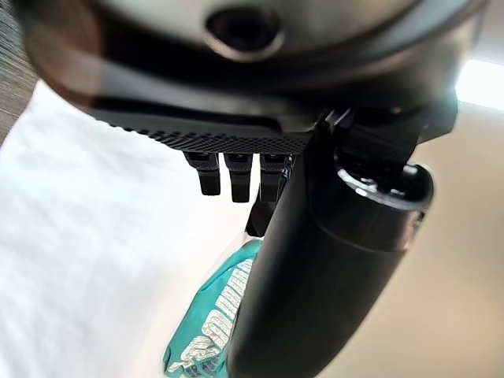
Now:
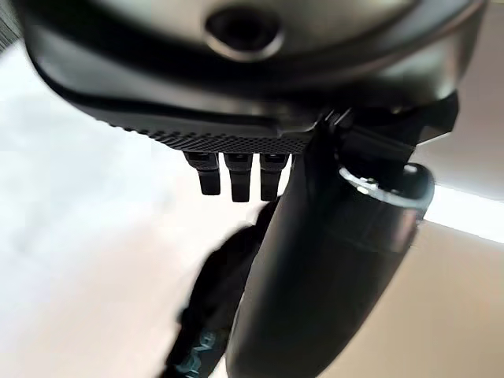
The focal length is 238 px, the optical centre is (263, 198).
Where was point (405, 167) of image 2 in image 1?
on the gripper
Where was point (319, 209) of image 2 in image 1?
on the gripper
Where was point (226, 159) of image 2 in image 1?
on the gripper
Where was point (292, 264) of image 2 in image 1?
on the gripper
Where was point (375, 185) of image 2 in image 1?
on the gripper
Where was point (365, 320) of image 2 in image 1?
on the gripper
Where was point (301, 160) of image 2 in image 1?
on the gripper
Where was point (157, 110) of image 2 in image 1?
on the gripper
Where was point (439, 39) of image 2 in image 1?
on the gripper
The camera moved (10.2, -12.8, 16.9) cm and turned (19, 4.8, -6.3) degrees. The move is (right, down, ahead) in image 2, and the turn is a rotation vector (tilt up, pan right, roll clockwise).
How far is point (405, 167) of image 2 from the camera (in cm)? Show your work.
Match in image 1: it moves with the camera, so can't triangulate
Depth by eye ≈ 5.9 cm
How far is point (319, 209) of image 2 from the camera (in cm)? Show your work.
Match in image 1: it moves with the camera, so can't triangulate
Depth by eye ≈ 5.8 cm
